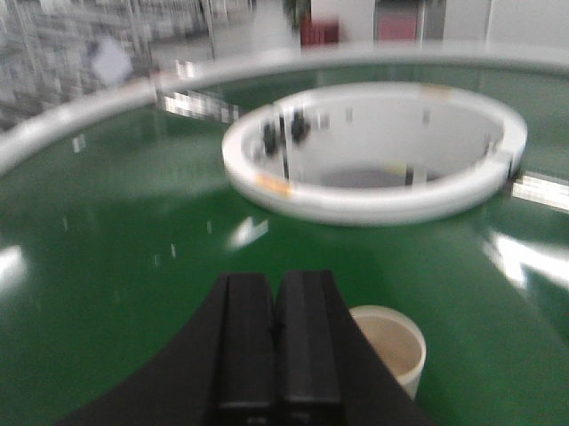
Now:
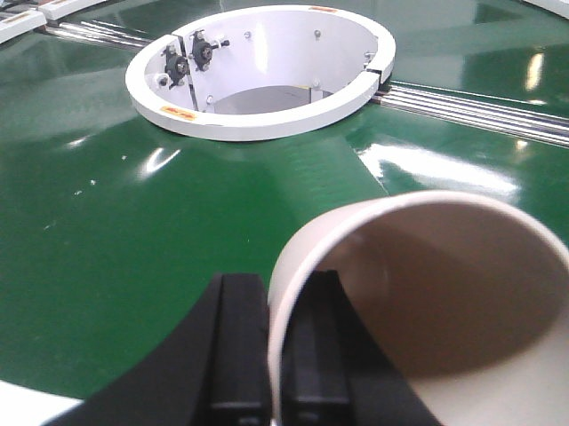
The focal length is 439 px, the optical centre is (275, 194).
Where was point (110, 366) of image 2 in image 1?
out of view
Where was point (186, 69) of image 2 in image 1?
[282, 144]
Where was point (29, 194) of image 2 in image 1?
[106, 259]
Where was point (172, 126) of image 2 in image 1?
[264, 201]
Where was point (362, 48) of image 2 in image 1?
[482, 133]
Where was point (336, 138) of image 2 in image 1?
[458, 233]
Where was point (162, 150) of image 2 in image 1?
[251, 224]
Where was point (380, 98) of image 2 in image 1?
[511, 190]
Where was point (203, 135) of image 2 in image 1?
[297, 214]
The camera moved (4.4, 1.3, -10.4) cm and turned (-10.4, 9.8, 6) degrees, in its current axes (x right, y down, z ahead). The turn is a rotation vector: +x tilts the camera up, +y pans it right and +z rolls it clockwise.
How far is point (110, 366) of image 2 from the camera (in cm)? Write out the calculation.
Match in image 1: out of view, so can't triangulate
Estimated depth ≈ 48.7 cm
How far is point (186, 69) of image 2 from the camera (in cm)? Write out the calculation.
Match in image 1: (282, 144)
Lens distortion: small
With the camera's turn undone = (282, 144) rotated by (10.4, -9.8, -6) degrees = (195, 63)
Disparity in x = 195 - 186 = 9 px, too small to triangulate
Estimated depth ≈ 114.6 cm
